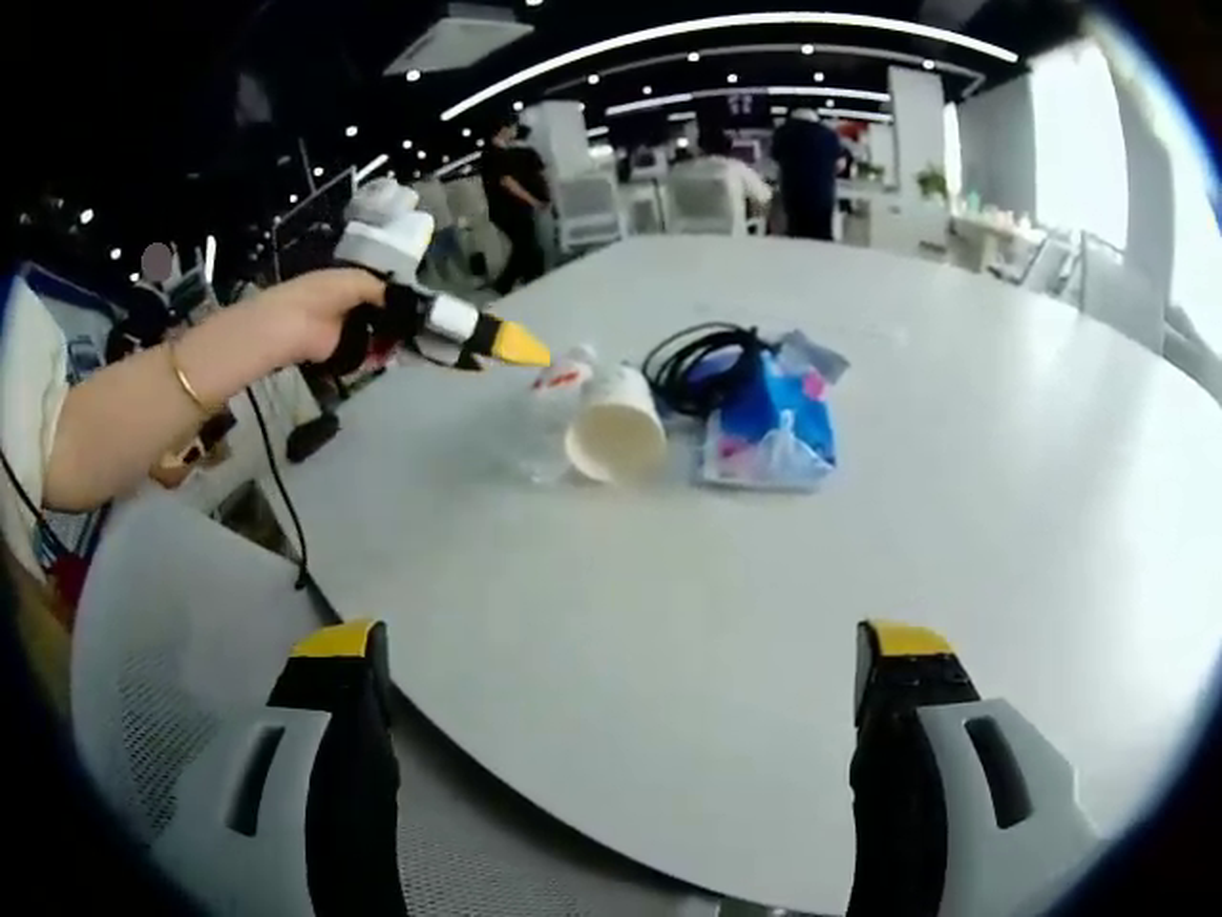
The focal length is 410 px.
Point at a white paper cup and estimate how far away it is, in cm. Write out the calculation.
Location: (617, 438)
Endpoints: (565, 444), (655, 413)
Size in the image = √((655 - 565)² + (444 - 413)²) = 95 px
Real size ≈ 6.9 cm
Distance = focal length × real size / size in the image = 410 × 6.9 / 95 = 29.8 cm
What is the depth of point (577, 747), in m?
0.16
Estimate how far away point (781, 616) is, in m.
0.20
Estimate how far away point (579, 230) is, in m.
2.51
